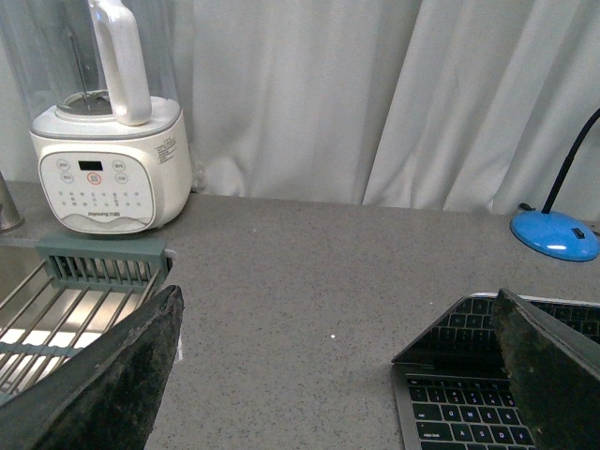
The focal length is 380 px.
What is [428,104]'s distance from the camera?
620 millimetres

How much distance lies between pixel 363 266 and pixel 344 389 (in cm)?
21.1

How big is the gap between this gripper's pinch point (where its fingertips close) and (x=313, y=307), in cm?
39.2

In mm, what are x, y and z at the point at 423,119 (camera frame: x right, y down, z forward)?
(210, -188, 634)

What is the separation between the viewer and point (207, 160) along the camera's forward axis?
0.73m

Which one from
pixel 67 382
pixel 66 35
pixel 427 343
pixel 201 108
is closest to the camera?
pixel 67 382

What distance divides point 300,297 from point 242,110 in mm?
360

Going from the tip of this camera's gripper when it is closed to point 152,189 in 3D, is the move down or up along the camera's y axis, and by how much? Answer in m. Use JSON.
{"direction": "up", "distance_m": 0.076}

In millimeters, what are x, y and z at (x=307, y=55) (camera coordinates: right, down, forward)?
(13, -270, 578)

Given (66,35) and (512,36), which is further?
(512,36)

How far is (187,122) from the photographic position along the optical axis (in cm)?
68.0

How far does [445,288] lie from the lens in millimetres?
530

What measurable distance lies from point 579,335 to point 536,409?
0.74 inches

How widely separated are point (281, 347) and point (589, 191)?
0.65 meters

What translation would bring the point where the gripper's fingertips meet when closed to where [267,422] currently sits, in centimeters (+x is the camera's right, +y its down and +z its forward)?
(-4.1, 16.6, 25.4)

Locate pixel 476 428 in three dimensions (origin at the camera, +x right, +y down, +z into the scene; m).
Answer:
(0.169, 0.190, 0.354)

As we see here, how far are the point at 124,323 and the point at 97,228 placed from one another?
54.6 cm

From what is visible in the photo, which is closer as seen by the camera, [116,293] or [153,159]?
[153,159]

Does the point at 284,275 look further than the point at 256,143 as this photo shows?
No

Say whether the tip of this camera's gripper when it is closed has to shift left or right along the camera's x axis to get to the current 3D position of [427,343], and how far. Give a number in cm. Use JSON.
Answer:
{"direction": "right", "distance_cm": 11.3}

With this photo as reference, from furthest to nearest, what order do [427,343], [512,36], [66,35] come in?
1. [512,36]
2. [66,35]
3. [427,343]

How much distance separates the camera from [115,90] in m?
0.50

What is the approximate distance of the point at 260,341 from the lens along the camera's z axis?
434mm

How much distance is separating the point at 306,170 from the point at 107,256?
0.36m

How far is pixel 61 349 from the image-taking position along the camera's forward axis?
1.656 ft

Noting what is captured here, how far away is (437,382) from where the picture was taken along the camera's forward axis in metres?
0.39

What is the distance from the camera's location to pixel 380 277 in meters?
0.54
